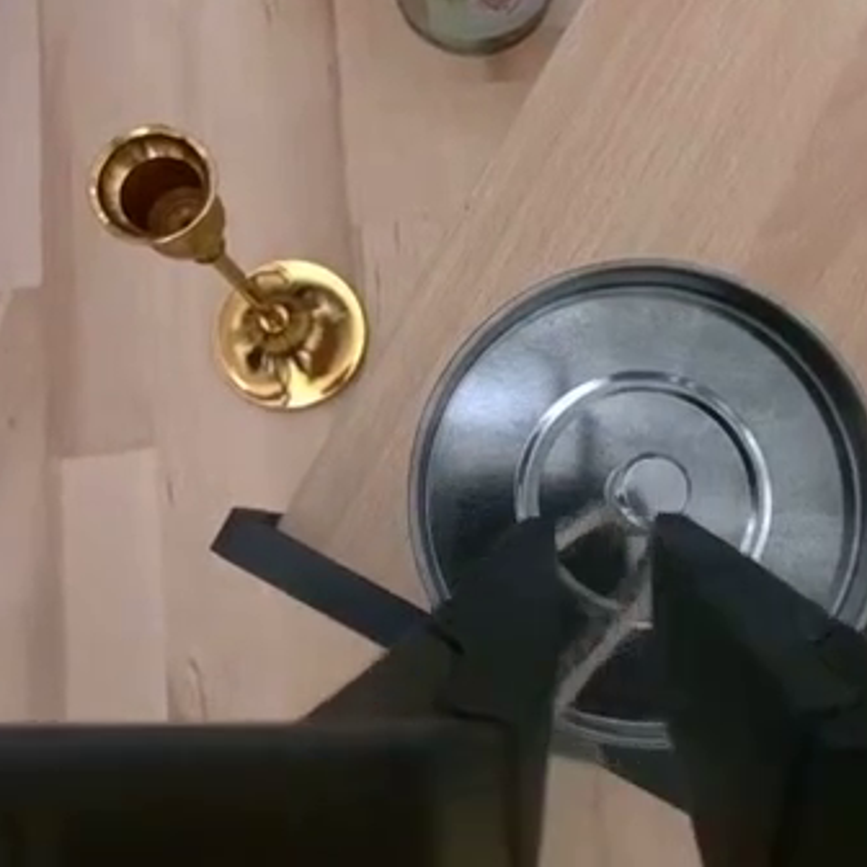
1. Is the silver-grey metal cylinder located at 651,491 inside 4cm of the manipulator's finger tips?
Yes
